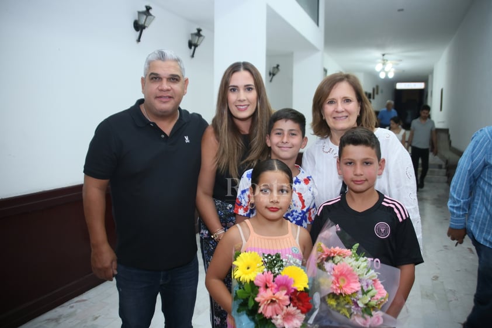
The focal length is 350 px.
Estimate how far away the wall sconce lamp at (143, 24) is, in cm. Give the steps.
Edge pixels: (148, 5), (137, 42)
Actual size: about 42.8 cm
Size in the image = sqrt((148 - 137)^2 + (42 - 5)^2) = 39 px
Depth = focal length * actual size / size in the image = 350 * 42.8 / 39 = 384.1 cm
